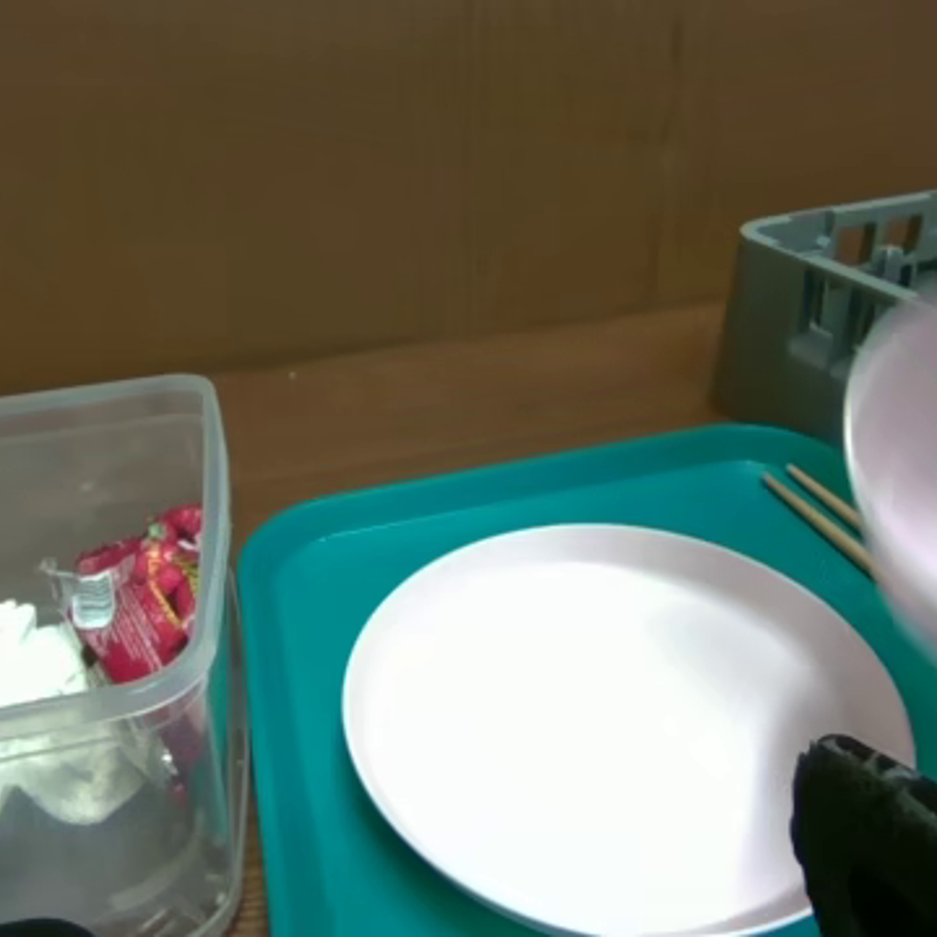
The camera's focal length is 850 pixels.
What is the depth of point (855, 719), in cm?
27.8
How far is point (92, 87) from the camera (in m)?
0.508
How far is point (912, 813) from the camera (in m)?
0.076
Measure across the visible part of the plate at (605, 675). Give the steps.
True span ≈ 18.0 cm
Opposite edges: (347, 730), (909, 730)
Span in pixels = 909 - 347 = 562 px
